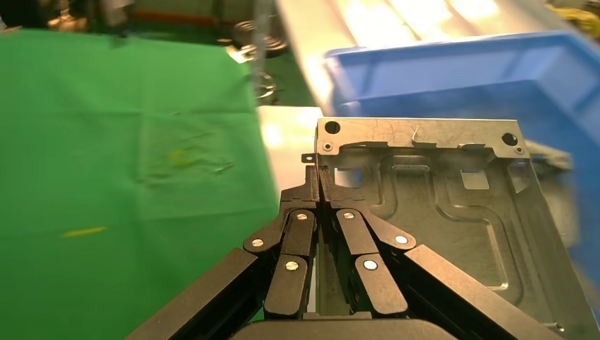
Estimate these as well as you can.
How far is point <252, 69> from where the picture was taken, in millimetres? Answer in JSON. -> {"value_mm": 877}
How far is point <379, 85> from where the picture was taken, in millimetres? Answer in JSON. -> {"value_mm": 415}
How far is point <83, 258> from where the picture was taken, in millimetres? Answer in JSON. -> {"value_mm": 482}
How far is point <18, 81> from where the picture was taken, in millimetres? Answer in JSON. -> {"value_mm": 647}
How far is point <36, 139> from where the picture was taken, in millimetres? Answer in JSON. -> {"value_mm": 580}
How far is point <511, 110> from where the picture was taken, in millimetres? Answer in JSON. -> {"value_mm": 443}
